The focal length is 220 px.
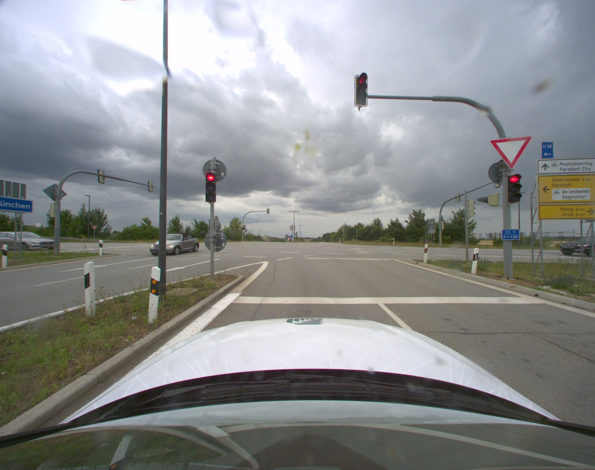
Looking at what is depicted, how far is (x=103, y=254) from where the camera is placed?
1488cm

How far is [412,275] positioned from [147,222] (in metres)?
46.1

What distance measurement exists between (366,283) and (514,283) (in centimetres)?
397

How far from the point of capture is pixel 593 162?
8.34 m

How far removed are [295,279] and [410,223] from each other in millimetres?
41386

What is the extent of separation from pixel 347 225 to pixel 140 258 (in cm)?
5157

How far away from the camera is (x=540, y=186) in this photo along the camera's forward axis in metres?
8.49

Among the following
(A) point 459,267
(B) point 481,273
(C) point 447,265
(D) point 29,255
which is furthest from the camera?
(D) point 29,255

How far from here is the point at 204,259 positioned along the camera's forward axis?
1290cm

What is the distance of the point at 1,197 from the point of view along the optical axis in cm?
1172

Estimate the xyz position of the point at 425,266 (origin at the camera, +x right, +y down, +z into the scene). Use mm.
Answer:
(5890, 1530, 10616)

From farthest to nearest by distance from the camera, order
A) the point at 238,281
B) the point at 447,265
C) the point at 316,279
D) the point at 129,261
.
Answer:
the point at 129,261 > the point at 447,265 > the point at 316,279 > the point at 238,281

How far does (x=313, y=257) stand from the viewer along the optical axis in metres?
14.4

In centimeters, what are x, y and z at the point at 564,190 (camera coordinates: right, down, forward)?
(993, -162, 842)

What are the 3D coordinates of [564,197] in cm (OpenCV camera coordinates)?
(994, -133, 841)

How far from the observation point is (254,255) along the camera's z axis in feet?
49.3

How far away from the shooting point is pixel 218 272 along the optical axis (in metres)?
8.70

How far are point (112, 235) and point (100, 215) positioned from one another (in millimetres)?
5245

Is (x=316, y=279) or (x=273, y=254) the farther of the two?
(x=273, y=254)

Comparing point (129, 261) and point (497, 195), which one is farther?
point (129, 261)

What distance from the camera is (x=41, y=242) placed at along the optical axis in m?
17.8

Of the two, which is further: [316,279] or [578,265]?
[578,265]

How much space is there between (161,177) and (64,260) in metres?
11.8
